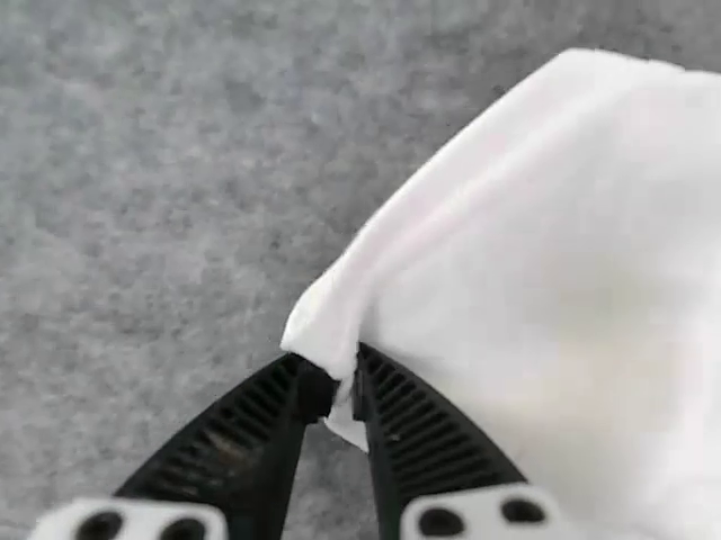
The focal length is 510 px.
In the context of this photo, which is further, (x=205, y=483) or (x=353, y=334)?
(x=353, y=334)

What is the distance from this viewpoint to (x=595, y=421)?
0.135m

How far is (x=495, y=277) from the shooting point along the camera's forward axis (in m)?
0.126

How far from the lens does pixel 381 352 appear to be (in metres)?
0.127

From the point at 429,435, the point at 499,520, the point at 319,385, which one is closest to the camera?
the point at 499,520

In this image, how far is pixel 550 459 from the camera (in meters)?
0.133

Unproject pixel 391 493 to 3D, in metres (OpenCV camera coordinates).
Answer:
(0.007, 0.038, 0.086)

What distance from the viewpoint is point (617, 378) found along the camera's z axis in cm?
13.3

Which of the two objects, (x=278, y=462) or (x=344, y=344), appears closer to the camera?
(x=278, y=462)

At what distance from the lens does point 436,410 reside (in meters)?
0.101

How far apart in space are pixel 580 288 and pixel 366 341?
5.5 cm

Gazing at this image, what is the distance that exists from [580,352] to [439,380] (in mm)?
37

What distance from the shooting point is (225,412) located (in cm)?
10.1

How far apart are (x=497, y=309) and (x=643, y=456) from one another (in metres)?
0.058

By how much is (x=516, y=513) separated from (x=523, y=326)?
0.061 m

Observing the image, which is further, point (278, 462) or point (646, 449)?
point (646, 449)

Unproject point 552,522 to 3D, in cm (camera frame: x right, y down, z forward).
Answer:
(2.9, 3.7, 7.3)

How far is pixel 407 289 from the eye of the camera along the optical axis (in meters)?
0.125

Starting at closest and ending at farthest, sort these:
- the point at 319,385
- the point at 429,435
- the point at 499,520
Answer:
the point at 499,520 < the point at 429,435 < the point at 319,385

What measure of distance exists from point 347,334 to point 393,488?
0.140ft

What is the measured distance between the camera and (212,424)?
0.097 m

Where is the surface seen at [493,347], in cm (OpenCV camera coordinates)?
(3.7, 2.1, 13.0)
